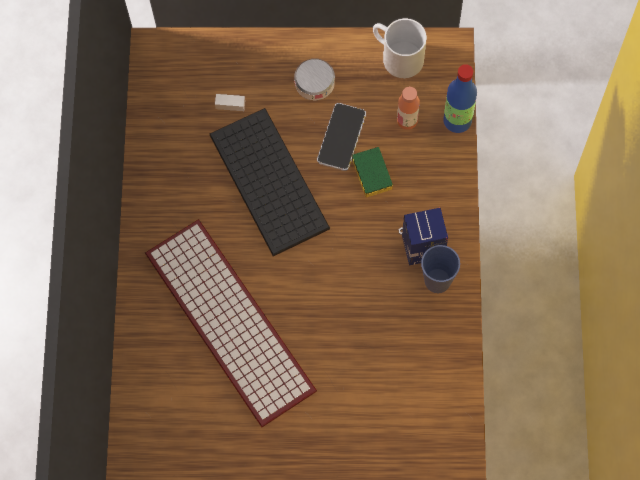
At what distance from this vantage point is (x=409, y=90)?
3.107m

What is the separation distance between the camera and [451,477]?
2.973m

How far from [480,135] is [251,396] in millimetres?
1402

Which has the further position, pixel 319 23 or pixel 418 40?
pixel 319 23

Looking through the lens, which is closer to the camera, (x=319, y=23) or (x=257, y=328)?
(x=257, y=328)

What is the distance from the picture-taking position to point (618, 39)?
167.16 inches

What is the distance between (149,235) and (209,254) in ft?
0.444

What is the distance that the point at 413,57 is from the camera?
317.6 centimetres

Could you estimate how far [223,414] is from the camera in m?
3.023

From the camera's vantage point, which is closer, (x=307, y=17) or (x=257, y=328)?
(x=257, y=328)

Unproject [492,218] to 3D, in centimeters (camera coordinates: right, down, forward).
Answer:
(45.6, -5.7, 407.5)

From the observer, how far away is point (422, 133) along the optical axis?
321.8 cm

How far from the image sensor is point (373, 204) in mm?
3166

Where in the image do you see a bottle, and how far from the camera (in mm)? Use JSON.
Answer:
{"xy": [408, 108], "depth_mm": 3128}

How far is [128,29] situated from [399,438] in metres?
1.041

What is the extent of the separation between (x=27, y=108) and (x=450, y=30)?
4.635 feet

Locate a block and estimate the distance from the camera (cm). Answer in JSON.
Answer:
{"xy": [230, 102], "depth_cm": 322.3}

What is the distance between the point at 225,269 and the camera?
10.191 feet

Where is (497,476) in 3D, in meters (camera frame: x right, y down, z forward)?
(0.443, 0.590, 3.844)
